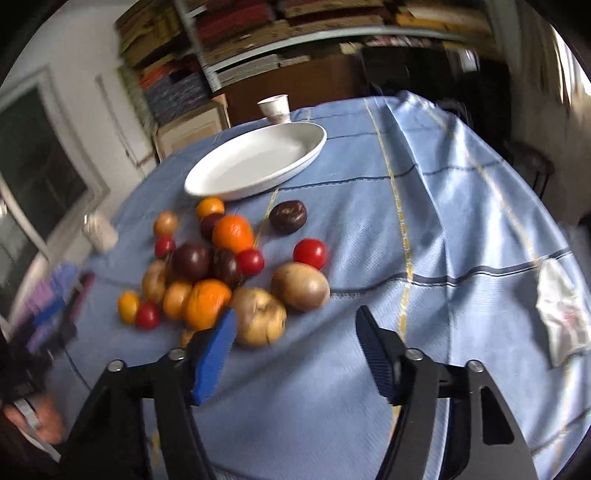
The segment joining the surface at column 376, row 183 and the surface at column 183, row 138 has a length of 60.9 inches.
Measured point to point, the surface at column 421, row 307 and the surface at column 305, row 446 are 5.1 inches apart.
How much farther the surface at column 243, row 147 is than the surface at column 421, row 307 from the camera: 11.4 inches.
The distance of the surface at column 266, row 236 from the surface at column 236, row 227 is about 1.8 inches.
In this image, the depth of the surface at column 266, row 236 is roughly 10.1 inches.
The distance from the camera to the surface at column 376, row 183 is 10.5 inches.
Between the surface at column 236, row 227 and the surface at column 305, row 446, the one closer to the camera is the surface at column 305, row 446.
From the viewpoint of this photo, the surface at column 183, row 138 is 51.5 inches away.
